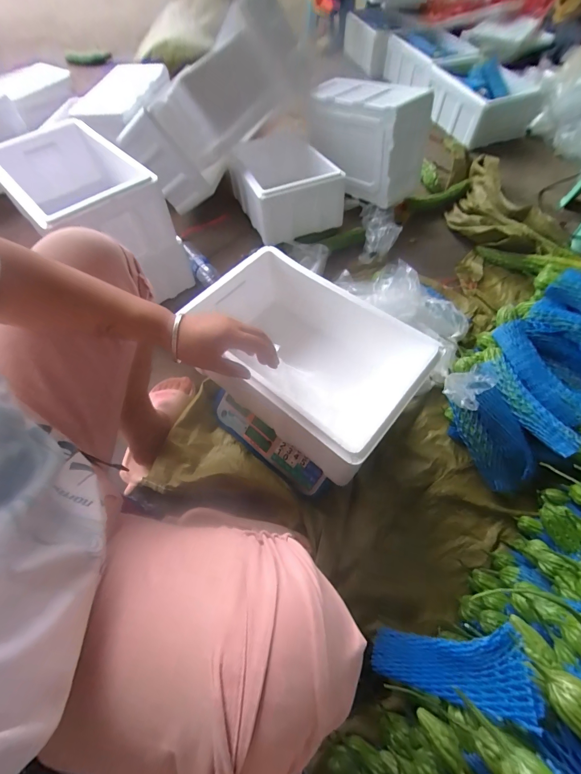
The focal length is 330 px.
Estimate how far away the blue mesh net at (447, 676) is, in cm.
40.3
